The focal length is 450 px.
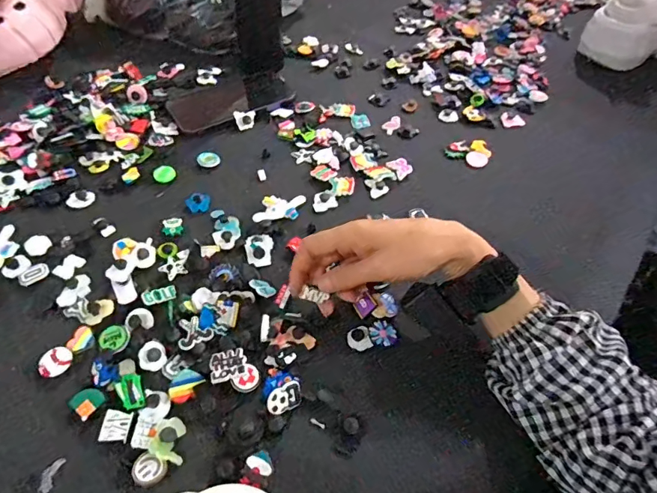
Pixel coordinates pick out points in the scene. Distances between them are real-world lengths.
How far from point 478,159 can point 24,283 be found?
509 millimetres

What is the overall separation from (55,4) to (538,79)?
0.705 m

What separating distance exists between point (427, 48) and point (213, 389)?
0.608 m

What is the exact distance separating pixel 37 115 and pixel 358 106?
1.325 feet

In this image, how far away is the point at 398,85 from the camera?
25.49 inches

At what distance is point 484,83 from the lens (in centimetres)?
65.5

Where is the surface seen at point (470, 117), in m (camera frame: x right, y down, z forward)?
(0.190, -0.174, 0.609)

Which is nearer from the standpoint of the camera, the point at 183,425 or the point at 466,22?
the point at 183,425

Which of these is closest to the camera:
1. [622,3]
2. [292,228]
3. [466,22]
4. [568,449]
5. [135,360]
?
[568,449]

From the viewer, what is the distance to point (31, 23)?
1.944ft

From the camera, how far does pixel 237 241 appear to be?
0.463m

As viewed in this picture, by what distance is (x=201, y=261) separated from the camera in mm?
442

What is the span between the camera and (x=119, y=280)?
420mm

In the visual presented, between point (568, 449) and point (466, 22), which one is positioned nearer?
point (568, 449)

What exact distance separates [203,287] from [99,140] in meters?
0.260

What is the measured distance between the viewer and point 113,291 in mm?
420

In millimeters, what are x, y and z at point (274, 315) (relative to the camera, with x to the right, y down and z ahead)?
(-49, 62, 406)

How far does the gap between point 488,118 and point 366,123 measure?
0.169 m

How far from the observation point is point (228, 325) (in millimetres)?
397

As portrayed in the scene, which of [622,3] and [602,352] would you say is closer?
[602,352]

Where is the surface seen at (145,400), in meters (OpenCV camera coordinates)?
(-0.145, 0.123, 0.356)

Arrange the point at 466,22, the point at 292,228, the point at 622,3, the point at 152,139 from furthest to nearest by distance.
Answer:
the point at 466,22 > the point at 622,3 > the point at 152,139 > the point at 292,228

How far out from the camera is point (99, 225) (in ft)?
1.541
